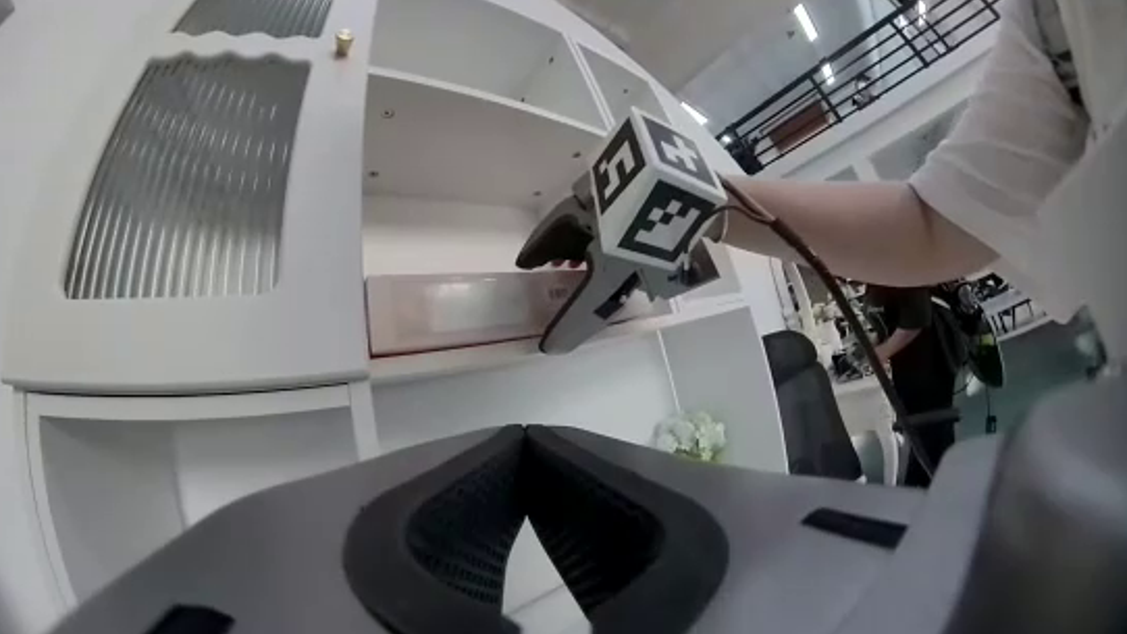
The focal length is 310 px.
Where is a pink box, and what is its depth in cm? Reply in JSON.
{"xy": [416, 314], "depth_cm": 21.9}
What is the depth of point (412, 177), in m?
0.466
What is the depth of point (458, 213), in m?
0.551
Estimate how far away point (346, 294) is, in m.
0.196
